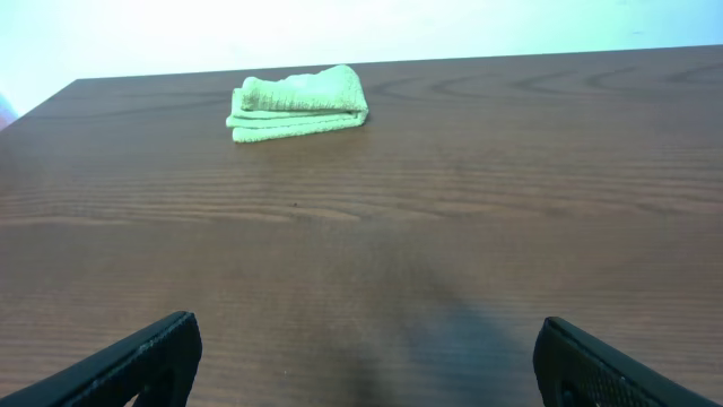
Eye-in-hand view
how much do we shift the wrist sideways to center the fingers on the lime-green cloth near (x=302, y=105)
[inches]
Left: 2.8 in.
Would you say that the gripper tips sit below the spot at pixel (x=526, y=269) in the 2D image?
Yes.
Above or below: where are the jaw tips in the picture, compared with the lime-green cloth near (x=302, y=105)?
Below.
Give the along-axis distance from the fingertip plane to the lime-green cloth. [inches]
14.0 in.
